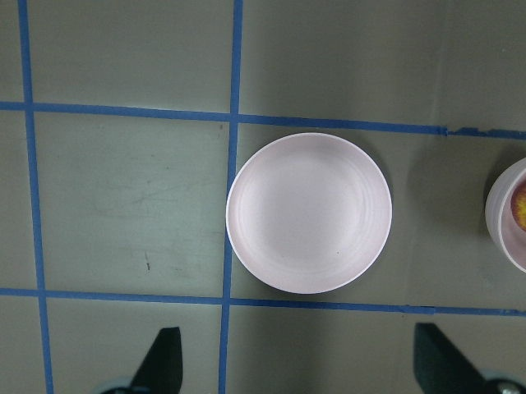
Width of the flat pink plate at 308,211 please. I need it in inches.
Approximately 7.8 inches
